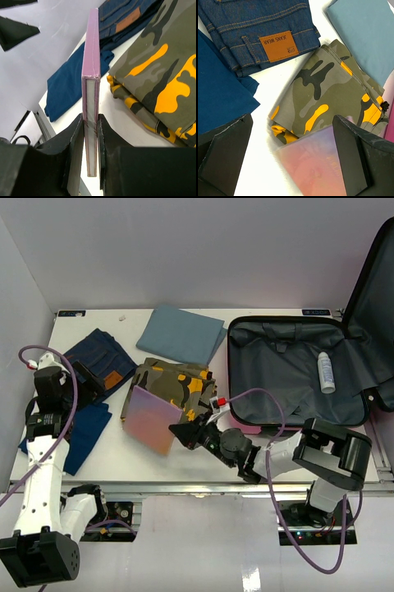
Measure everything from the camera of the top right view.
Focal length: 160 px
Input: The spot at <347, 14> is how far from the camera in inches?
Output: 16.2 inches
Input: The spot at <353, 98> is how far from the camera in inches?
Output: 15.0 inches
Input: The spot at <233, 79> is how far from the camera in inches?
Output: 11.4 inches
